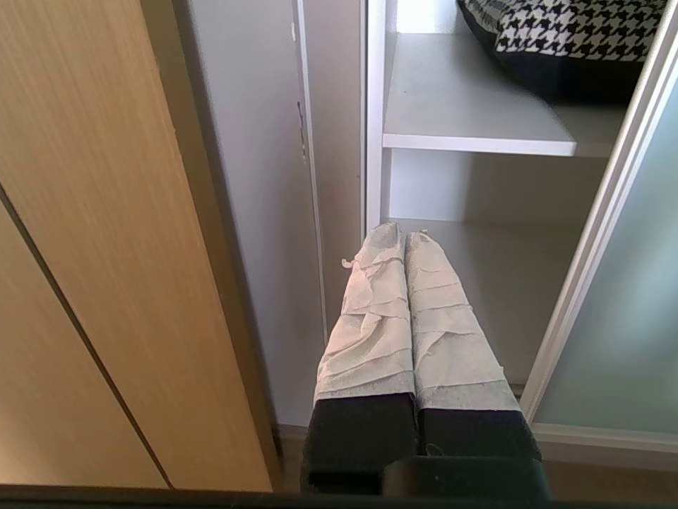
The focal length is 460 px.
Quick check: how far is the tan wooden panel at (44, 247) from the spot at (568, 471) in inches?
32.5

In three-dimensional space, how far apart are the spot at (437, 209) and the spot at (346, 48) in inches?
27.9

Give me the range from the camera to the tan wooden panel at (44, 247). (Unit: inches)
18.6

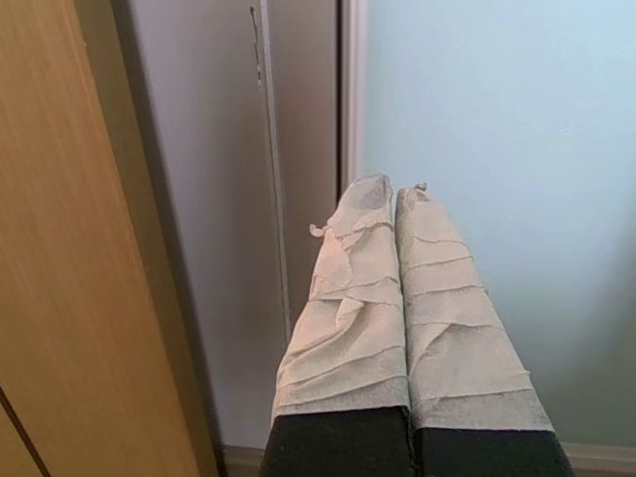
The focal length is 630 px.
Quick check: how far is the spot at (131, 394) from the spot at (538, 148) in inches?
15.9

In three-dimensional space, how far apart are the spot at (578, 70) and the spot at (456, 131) in inches?
3.9

Give me the range from the camera to the spot at (211, 32). (Unit: inches)
17.4

